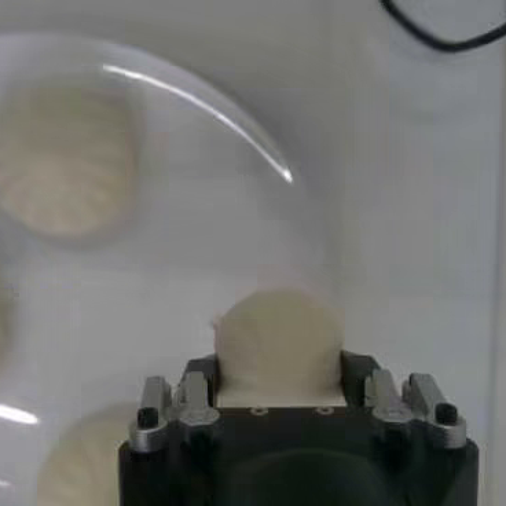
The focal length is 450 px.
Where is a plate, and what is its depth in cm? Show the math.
Pixel: (117, 301)
Opposite edges: (74, 37), (74, 421)
Span in pixels = 421 - 37 = 384 px
Actual span: about 22.1 cm
Depth = focal length * actual span / span in pixels = 450 * 22.1 / 384 = 25.9 cm
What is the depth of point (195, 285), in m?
0.287
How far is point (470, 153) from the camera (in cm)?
35.0
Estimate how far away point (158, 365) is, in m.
0.283
